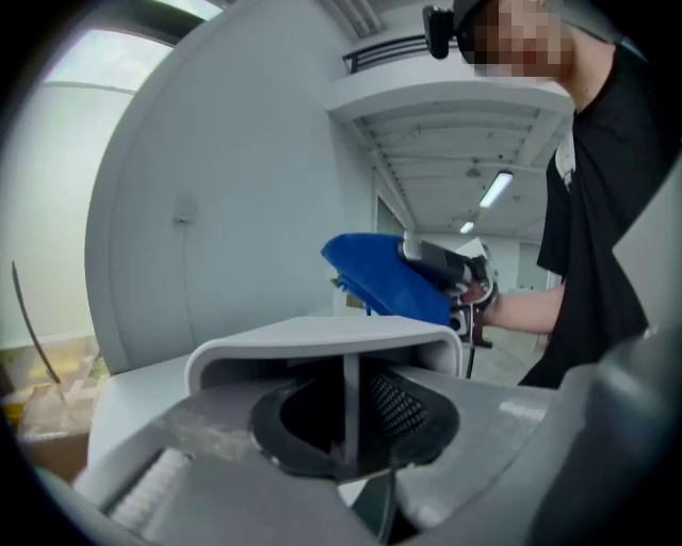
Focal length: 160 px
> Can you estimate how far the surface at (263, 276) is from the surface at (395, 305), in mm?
I get 803 mm.
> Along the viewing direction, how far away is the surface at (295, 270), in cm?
98.6 cm or so.
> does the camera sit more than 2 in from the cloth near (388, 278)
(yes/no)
Yes.
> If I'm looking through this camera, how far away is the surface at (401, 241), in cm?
15.4 cm from the camera.
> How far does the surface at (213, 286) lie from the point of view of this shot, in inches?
Roughly 22.4 in from the viewpoint.
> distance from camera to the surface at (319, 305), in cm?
Estimated at 123.5 cm.
